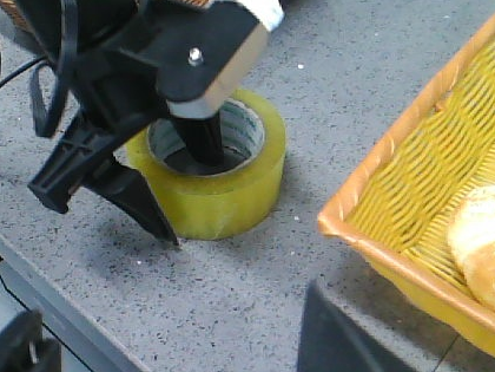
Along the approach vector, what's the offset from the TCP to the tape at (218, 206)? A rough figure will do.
Approximately 24 centimetres

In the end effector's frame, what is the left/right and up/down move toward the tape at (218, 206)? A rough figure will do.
Right: 3 centimetres; down: 7 centimetres

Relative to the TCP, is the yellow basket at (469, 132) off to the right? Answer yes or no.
Yes

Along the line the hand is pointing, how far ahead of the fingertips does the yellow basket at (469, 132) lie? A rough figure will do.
Approximately 30 centimetres

